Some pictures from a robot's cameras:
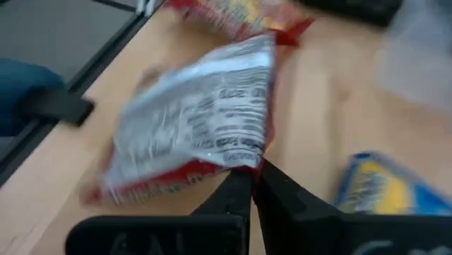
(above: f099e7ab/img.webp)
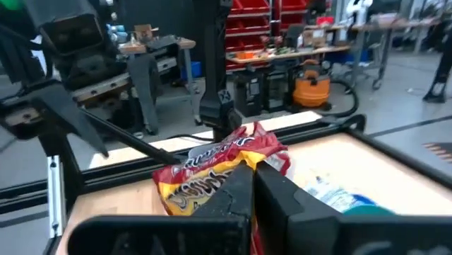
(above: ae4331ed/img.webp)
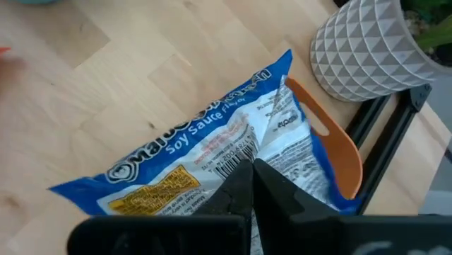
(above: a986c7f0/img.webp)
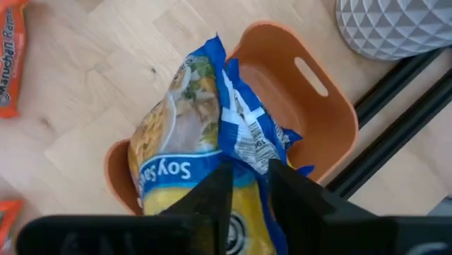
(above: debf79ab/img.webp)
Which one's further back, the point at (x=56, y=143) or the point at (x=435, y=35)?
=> point at (x=56, y=143)
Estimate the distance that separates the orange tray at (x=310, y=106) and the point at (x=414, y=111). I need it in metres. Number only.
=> 0.150
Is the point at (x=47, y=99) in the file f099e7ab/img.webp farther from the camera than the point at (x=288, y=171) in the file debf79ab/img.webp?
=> Yes
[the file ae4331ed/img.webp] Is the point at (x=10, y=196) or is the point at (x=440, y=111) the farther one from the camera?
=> point at (x=440, y=111)
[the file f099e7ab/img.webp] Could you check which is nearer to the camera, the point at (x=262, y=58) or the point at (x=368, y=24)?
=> point at (x=262, y=58)
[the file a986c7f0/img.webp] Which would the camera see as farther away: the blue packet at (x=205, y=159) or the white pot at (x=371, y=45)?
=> white pot
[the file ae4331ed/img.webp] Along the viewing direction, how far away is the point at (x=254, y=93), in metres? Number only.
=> 2.935
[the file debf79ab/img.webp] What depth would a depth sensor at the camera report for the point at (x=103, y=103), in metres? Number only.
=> 0.253
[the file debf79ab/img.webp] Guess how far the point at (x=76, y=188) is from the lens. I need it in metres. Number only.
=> 0.253
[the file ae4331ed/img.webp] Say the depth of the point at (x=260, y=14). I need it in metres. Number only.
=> 4.320
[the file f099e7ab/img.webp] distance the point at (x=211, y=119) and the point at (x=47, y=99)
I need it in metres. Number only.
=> 0.161
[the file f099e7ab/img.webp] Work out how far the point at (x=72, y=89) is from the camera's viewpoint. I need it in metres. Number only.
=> 0.202
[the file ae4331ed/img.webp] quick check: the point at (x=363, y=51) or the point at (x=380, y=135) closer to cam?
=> point at (x=380, y=135)
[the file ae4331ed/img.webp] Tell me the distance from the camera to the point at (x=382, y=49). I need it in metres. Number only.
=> 3.452
